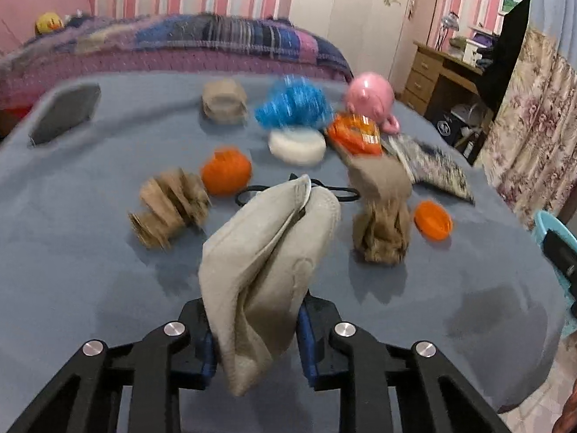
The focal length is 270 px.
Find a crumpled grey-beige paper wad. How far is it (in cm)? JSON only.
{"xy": [272, 258], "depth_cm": 8.8}
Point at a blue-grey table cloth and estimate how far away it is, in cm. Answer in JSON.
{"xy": [39, 276], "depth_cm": 12.9}
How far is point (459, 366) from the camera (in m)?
0.118
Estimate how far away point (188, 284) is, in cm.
15.0
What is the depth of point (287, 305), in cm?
8.6
